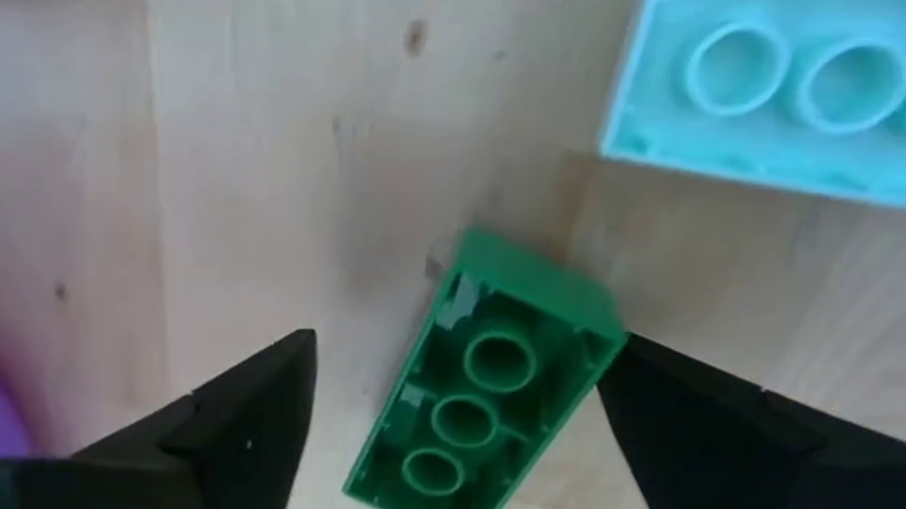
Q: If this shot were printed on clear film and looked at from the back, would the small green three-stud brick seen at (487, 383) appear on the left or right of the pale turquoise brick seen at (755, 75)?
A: Right
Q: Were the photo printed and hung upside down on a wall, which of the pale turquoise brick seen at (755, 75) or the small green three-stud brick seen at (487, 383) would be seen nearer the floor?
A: The pale turquoise brick
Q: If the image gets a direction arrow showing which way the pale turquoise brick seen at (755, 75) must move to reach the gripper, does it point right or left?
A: Left
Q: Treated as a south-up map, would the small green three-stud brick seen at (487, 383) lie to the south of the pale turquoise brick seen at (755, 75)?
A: No
